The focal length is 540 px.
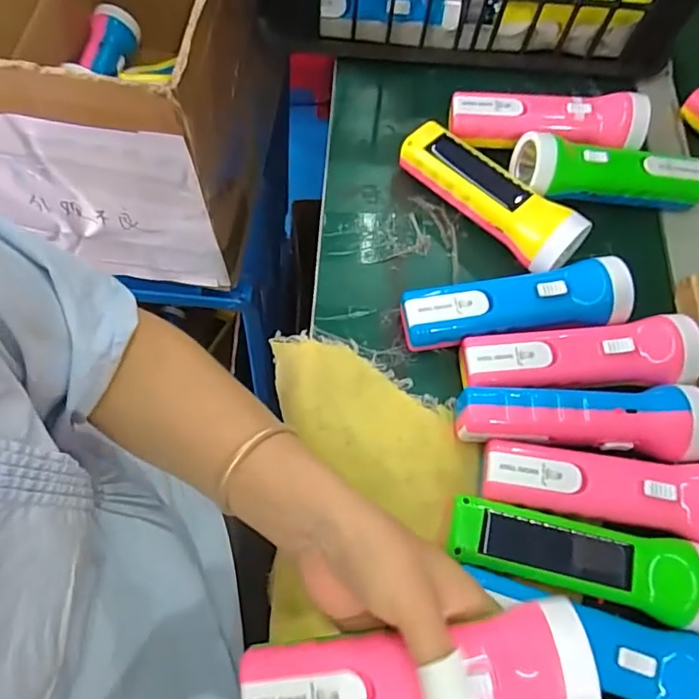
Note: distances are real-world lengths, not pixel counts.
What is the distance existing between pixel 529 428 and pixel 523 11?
0.378 meters

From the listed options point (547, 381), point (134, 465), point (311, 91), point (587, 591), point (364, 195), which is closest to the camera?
point (587, 591)

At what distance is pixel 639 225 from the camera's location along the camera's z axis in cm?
47.1

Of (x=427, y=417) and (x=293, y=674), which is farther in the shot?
(x=427, y=417)

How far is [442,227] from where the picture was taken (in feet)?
1.492

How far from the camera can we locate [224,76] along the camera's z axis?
47.0cm

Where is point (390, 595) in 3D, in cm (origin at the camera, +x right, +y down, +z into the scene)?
(1.9, 11.1, 23.6)

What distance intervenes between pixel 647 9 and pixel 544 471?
1.377 feet

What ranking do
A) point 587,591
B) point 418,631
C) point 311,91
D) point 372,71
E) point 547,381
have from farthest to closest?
point 311,91 > point 372,71 > point 547,381 > point 587,591 > point 418,631

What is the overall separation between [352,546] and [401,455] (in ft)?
0.417

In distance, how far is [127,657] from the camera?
0.367m

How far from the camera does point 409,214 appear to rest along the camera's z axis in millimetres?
457

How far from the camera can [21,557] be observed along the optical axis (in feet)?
0.769

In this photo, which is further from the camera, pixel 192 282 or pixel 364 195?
pixel 192 282

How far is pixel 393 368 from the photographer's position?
40.0 centimetres

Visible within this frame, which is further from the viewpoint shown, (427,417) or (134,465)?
(134,465)

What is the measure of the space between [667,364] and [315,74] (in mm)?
1097

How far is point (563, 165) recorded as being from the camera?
17.22 inches

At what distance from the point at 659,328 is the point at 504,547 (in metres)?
0.193

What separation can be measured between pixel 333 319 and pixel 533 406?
0.160 m

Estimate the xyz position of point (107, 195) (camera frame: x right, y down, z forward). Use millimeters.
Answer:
(-210, -133, 476)

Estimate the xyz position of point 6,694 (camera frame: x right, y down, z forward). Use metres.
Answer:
(-0.143, 0.144, 0.217)

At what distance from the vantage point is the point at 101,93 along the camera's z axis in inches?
15.17
